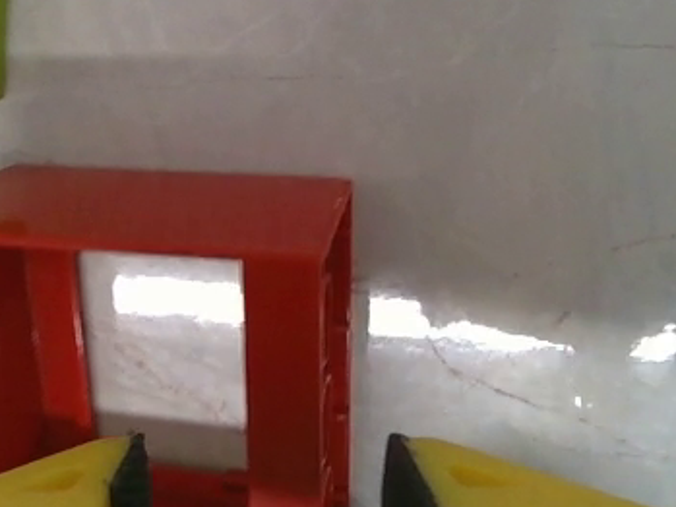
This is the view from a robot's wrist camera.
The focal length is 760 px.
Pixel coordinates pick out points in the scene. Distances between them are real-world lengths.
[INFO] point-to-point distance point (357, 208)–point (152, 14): 1.7 inches.
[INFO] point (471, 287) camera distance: 4.7 inches.
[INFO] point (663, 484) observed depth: 5.0 inches.
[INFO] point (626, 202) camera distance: 4.4 inches.
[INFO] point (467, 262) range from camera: 4.6 inches.
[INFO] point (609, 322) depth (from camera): 4.6 inches.
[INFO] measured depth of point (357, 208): 4.6 inches.
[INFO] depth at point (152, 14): 4.3 inches.
